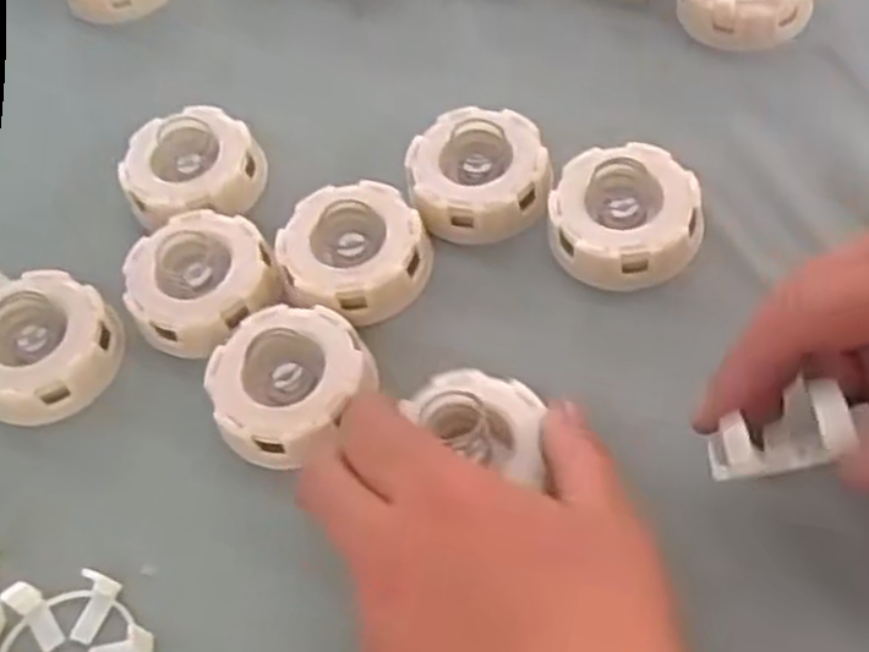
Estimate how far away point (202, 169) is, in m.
0.419
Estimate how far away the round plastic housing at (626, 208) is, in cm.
39.0
